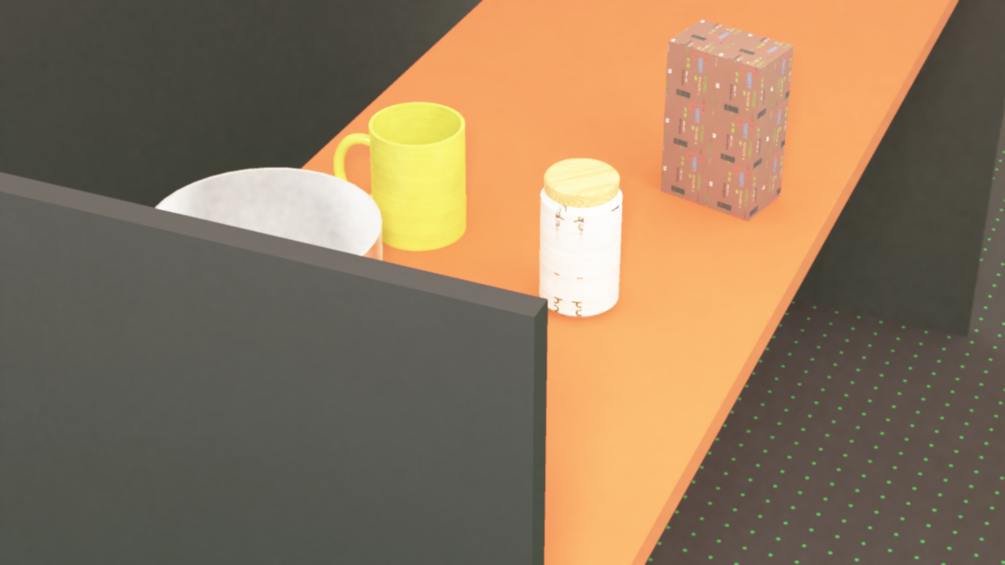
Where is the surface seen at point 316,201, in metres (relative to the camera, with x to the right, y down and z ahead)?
(-0.165, -0.072, 1.670)

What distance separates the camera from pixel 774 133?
179.3 cm

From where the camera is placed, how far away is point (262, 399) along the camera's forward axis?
1.15 meters

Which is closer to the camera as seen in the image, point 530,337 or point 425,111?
point 530,337

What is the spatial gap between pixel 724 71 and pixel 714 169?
0.11 metres

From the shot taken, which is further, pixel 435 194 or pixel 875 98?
pixel 875 98

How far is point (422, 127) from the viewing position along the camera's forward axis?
1793 millimetres

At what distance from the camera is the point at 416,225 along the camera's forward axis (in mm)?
1751

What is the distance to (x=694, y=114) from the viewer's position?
179.3 centimetres

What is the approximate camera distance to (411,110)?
5.847 ft

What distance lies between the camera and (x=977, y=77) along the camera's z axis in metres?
2.93

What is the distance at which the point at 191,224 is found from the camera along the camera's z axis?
1115 millimetres

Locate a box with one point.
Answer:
(725, 118)

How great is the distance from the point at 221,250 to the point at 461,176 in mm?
672

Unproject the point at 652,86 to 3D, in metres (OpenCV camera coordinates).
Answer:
(0.165, -0.215, 2.057)

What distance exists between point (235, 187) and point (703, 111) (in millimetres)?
451

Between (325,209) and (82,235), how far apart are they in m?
0.54

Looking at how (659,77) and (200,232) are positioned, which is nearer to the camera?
(200,232)

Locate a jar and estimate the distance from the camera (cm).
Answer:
(580, 237), 161.7 cm
